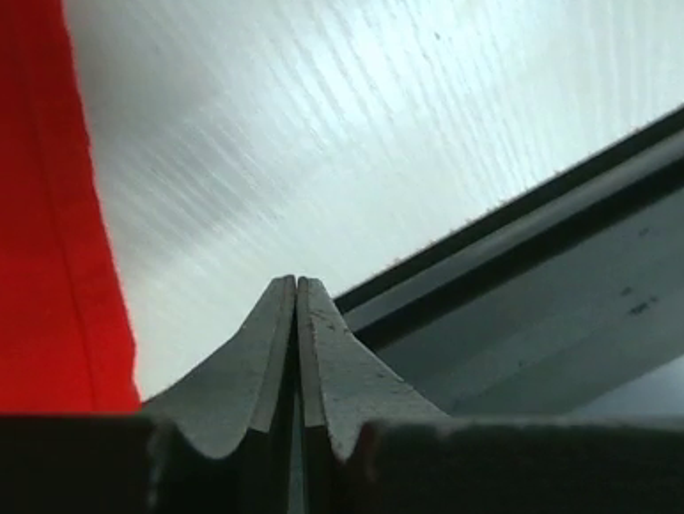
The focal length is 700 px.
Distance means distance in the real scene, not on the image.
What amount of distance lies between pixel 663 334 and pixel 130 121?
0.710ft

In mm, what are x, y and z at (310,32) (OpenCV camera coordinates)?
(-7, -43, 139)

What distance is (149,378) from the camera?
0.200 m

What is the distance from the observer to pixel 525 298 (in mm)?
228

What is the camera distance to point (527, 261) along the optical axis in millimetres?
216

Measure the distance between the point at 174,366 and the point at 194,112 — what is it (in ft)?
0.277

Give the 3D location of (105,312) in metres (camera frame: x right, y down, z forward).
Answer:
(-0.060, 0.015, 0.175)

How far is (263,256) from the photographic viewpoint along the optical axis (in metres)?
0.178

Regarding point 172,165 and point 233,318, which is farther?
point 233,318

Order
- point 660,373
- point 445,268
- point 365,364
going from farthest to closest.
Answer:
point 660,373, point 445,268, point 365,364

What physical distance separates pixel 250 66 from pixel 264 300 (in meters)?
0.047

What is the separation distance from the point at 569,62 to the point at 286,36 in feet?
0.225

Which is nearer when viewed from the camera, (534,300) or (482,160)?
(482,160)

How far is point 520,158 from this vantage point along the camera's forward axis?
0.184m

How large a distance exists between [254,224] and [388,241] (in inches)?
1.55

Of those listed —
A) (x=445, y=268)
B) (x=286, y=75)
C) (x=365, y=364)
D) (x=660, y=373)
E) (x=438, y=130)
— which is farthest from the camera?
(x=660, y=373)

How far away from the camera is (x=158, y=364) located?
0.645ft

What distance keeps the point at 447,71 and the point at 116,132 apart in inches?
2.82

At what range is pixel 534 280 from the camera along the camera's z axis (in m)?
0.222

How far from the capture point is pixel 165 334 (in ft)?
0.616

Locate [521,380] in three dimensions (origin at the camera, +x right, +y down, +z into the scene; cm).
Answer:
(6.3, 4.6, 26.5)

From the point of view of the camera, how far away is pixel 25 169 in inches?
5.51
